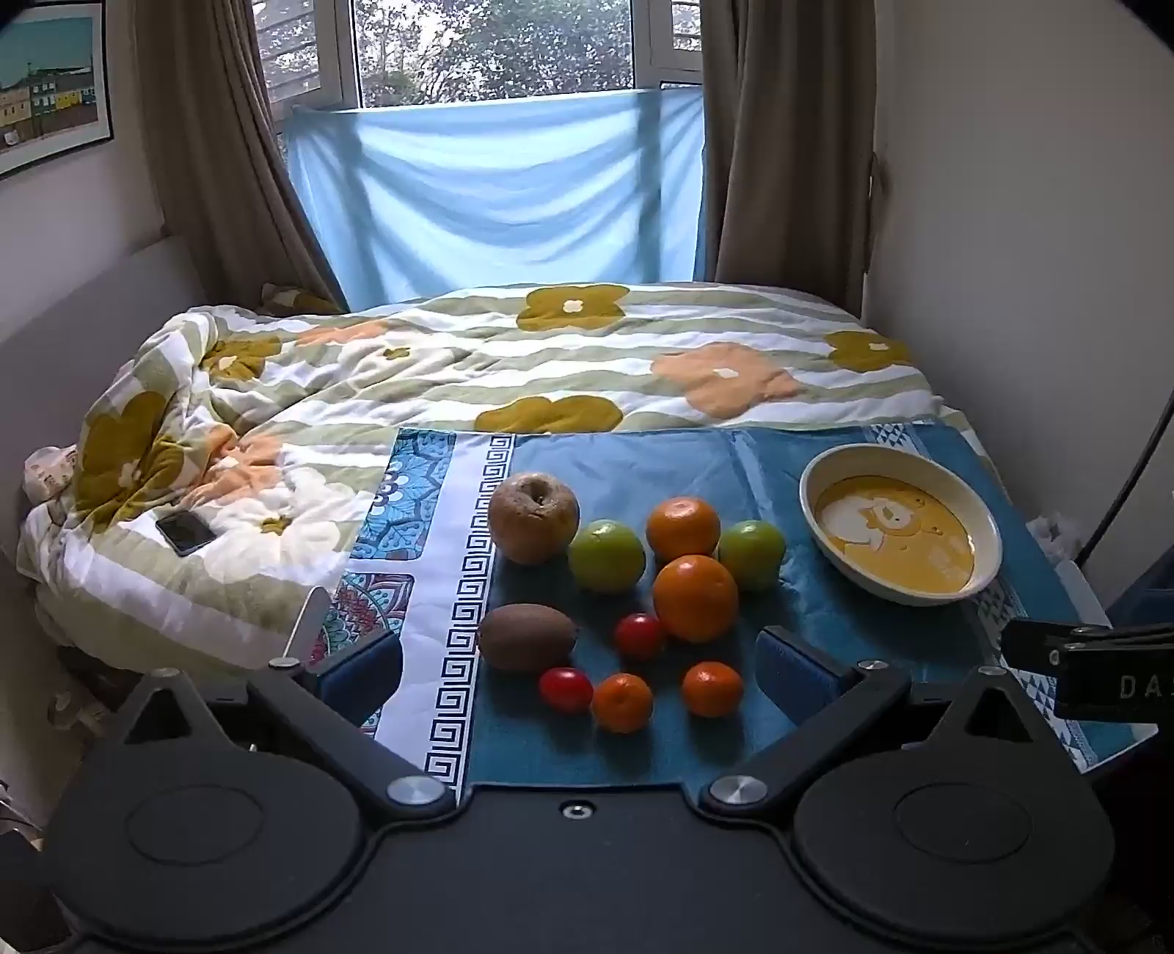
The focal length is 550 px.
### How far off is the blue cloth at pixel column 734, row 734 from whoever took this picture in millimeters? Tell me briefly.
Around 320 mm.

### Give me the width of the kiwi at pixel column 527, row 637, please. (in millimeters) Tell me briefly.
About 65 mm.

### How far is the kiwi at pixel column 527, row 637 from where the picture was taken in millimeters? Tell me briefly.
I'd say 352 mm.

### Which is the far one, the floral duvet at pixel column 514, row 368 or the brown apple at pixel column 534, row 518? Tell me briefly.
The floral duvet, I'd say.

### Please work out how wide the brown apple at pixel column 534, row 518 is. (in millimeters) Tell me briefly.
Best guess: 69 mm.

### the phone at pixel column 186, row 533 vs the empty cream bowl at pixel column 899, row 523, which is further away
Tell me briefly.
The phone is more distant.

